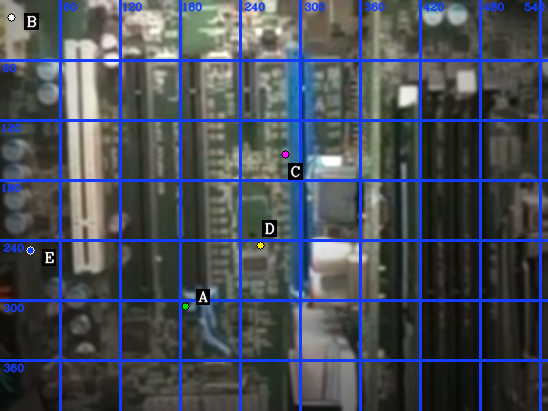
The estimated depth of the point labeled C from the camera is 316 mm.
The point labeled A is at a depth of 306 mm.
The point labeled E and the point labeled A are 64 mm apart.
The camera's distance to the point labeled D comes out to 318 mm.
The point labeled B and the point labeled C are 112 mm apart.
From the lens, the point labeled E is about 312 mm away.
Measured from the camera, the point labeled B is 297 mm away.
